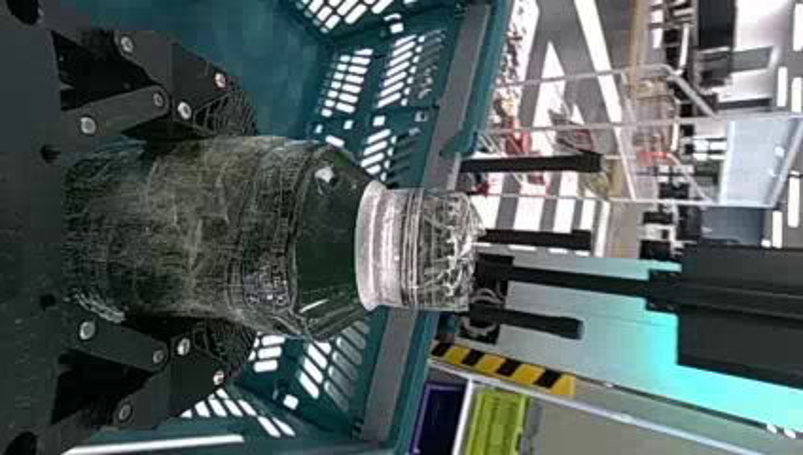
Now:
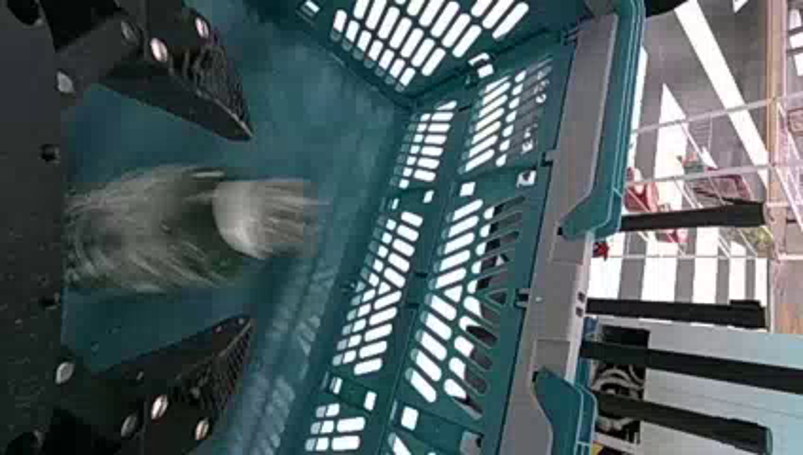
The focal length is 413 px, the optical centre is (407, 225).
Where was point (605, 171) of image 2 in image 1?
[471, 115]
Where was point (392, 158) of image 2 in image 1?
[316, 90]
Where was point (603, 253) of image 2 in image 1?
[484, 190]
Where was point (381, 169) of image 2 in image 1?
[307, 99]
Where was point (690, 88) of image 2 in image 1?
[570, 48]
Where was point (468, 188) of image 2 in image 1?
[380, 120]
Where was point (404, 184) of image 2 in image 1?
[327, 113]
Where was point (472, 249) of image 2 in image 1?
[382, 164]
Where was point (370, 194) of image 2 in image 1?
[297, 119]
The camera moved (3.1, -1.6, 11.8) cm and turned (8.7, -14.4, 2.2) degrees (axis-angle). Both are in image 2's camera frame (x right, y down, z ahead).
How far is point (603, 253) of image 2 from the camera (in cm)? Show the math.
Match in image 1: (484, 190)
Lens distortion: small
With the camera's turn undone = (484, 190) rotated by (-8.7, 14.4, -2.2) degrees = (599, 248)
Shift in y = 248 - 253 = -5 px, too small to triangulate
Depth by eye: about 211.3 cm
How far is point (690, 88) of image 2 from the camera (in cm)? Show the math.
Match in image 1: (570, 48)
Lens distortion: small
With the camera's turn undone = (570, 48) rotated by (-8.7, 14.4, -2.2) degrees = (685, 91)
Shift in x = 685 - 690 = -5 px, too small to triangulate
Depth by eye: about 345.4 cm
